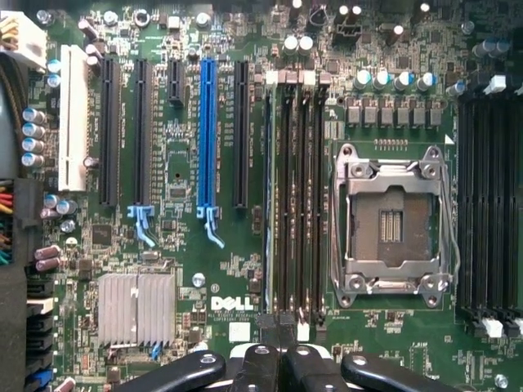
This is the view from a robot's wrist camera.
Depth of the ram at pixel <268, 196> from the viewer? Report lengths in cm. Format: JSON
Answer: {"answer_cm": 20.2}
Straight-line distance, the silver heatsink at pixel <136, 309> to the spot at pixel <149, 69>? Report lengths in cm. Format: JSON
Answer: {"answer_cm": 14.8}
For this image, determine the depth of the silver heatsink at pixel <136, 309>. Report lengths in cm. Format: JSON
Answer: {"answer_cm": 19.4}
